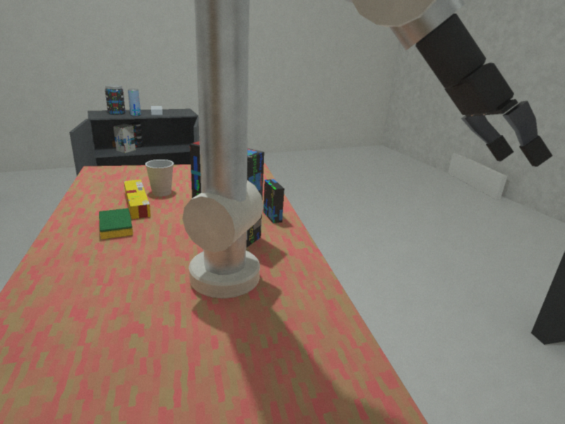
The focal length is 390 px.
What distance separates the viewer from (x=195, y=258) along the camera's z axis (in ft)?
2.57

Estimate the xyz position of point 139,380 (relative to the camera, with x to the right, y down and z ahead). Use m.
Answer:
(-0.200, 0.236, 0.552)

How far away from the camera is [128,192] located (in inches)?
41.74

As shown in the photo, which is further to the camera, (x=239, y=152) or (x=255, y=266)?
(x=255, y=266)

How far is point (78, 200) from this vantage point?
42.66 inches

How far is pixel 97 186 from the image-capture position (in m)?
1.18

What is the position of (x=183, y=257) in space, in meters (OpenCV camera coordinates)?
(-0.213, 0.098, 0.849)

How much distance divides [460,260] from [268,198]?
184.9 centimetres

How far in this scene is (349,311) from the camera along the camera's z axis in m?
0.71

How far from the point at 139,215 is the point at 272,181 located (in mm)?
349

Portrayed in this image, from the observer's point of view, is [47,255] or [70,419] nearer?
[70,419]

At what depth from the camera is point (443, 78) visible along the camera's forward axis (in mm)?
486

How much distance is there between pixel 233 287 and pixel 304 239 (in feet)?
0.93

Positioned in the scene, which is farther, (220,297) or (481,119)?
(220,297)

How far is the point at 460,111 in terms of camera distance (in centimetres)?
53.3

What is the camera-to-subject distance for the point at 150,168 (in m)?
1.10

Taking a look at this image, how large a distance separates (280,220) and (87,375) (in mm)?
583

